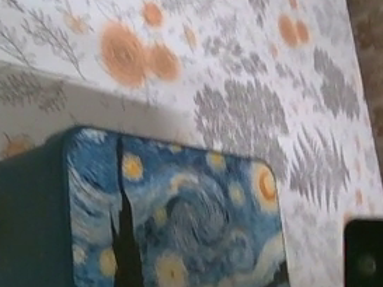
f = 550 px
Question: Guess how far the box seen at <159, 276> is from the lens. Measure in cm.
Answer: about 25.6 centimeters

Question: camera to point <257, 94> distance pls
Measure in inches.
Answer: about 20.8 inches

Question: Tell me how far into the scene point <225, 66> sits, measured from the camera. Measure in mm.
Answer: about 492 millimeters

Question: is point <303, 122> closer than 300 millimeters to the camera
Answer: no

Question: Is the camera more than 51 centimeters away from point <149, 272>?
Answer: no

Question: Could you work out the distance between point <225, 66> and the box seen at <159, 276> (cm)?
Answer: about 27.5 centimeters

